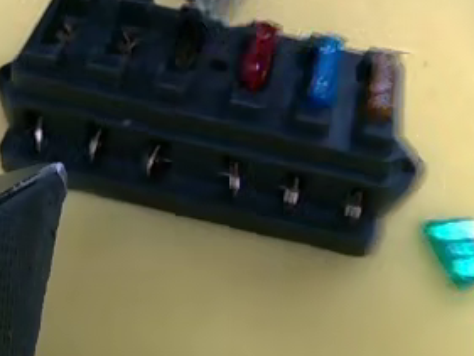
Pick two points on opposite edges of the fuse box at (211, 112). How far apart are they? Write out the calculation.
Real size ≈ 4.6 cm
Edge pixels: (188, 215), (231, 27)
Apparent size = sqrt((231 - 188)^2 + (215 - 27)^2) = 193 px
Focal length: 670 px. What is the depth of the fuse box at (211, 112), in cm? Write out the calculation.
Distance = focal length * real size / apparent size = 670 * 4.6 / 193 = 16.0 cm
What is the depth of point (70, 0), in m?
0.164
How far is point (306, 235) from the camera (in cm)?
15.6
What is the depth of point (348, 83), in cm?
15.8
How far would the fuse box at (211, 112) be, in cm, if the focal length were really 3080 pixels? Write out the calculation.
Distance = focal length * real size / apparent size = 3080 * 4.6 / 193 = 73.4 cm
